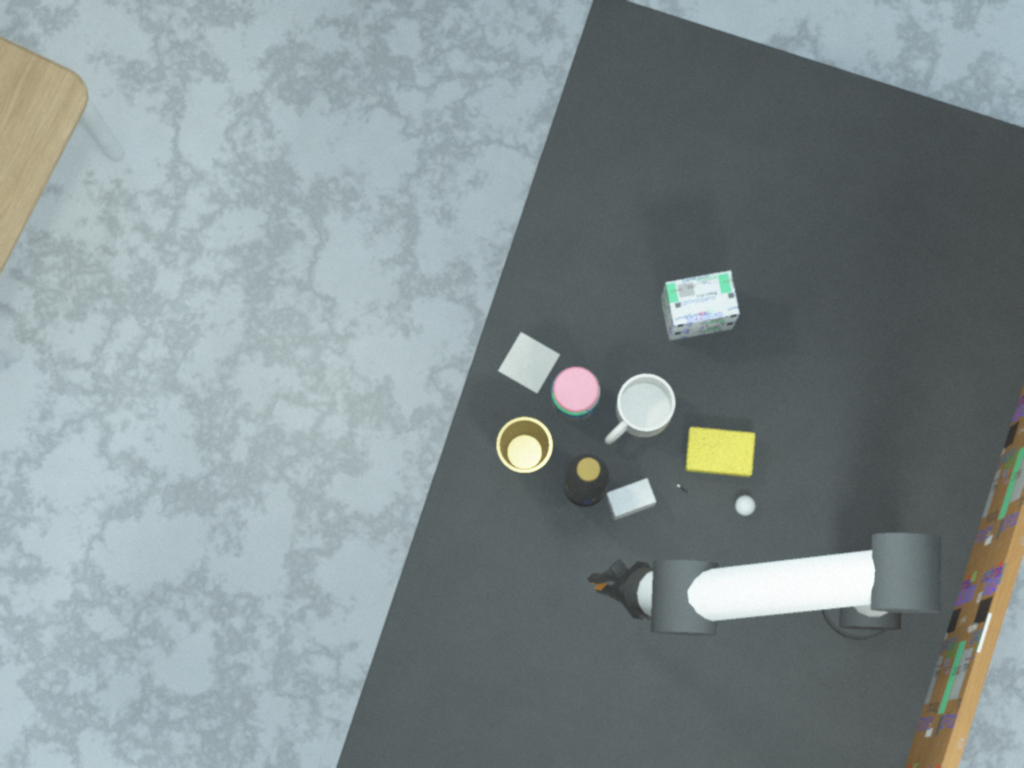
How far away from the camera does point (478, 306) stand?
194.09 inches

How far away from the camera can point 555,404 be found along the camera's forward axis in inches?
159.46

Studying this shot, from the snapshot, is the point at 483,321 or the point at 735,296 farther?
the point at 483,321

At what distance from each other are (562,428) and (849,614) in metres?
0.497

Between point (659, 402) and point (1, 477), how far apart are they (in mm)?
1320

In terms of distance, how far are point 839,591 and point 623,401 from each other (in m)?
0.671

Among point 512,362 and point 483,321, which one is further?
point 483,321

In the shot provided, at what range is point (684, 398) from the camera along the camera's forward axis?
412.7 cm

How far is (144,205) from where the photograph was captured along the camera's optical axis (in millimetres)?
4955

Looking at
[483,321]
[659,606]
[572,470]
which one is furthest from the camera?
[483,321]

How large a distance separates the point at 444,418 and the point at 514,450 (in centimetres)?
80.0

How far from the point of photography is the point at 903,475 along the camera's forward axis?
411.1cm

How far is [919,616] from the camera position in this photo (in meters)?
4.085

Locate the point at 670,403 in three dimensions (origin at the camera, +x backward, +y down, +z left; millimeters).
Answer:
(-4100, 27, -222)

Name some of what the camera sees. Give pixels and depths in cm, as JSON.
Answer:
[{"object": "ball", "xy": [745, 505], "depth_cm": 407.9}, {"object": "tile", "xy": [529, 362], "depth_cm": 413.2}]

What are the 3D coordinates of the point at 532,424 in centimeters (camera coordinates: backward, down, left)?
(-404.4, 5.6, -2.8)

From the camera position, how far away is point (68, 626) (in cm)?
486.4

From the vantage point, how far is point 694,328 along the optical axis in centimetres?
406.1
